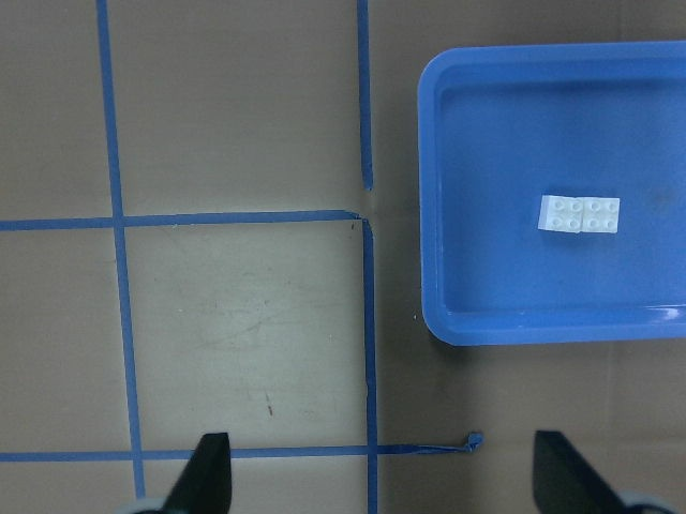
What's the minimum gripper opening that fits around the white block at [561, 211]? 3.7 cm
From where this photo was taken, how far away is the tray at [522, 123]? 46.8 cm
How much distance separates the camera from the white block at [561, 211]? 46.1 cm
